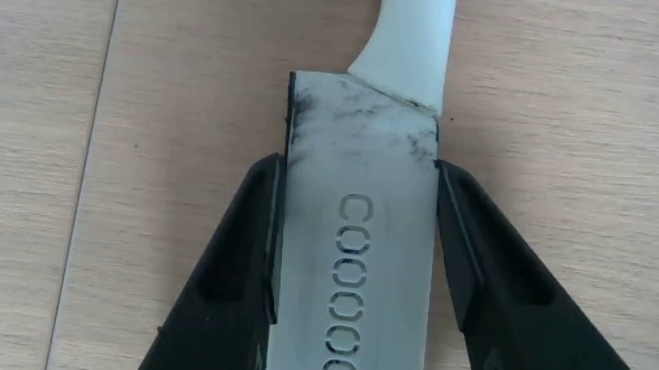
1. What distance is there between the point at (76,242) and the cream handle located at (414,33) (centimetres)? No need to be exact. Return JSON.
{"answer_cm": 13}
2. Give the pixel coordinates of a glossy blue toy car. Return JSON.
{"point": null}
